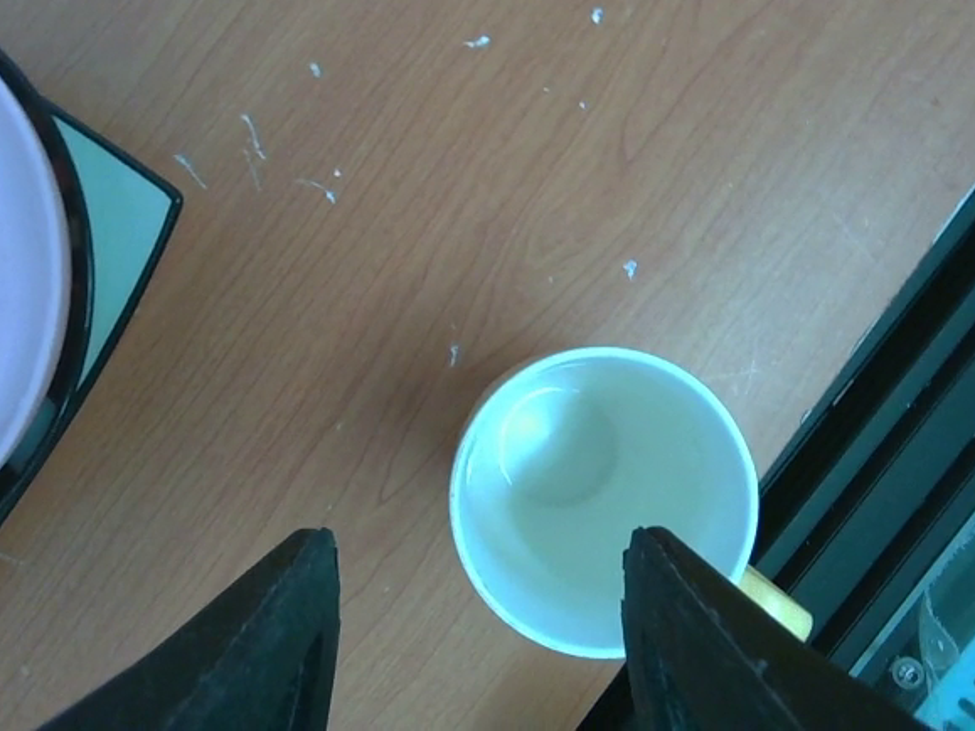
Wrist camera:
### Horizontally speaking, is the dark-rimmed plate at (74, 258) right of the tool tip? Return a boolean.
False

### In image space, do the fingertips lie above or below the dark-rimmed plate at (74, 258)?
Below

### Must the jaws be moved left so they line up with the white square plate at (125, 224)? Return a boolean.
True

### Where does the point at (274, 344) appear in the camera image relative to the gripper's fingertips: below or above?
Above

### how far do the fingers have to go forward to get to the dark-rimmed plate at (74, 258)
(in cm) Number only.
13.2

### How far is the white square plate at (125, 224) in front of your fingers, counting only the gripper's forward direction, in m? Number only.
0.167

